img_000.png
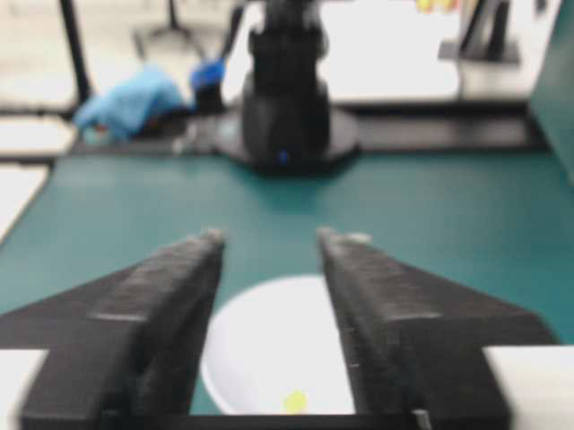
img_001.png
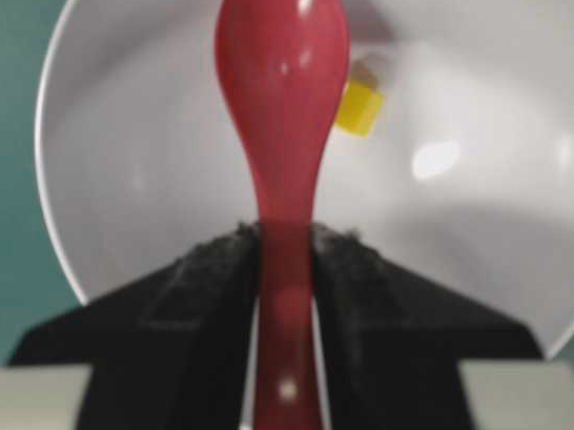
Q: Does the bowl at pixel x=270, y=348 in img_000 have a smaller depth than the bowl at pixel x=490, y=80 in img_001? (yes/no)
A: No
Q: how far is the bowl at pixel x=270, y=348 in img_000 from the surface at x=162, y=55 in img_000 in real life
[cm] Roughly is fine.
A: 299
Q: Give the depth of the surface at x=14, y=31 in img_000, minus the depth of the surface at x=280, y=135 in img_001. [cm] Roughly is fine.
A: 356
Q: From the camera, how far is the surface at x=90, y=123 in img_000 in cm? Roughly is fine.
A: 82
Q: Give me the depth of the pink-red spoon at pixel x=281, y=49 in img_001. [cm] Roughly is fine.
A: 18
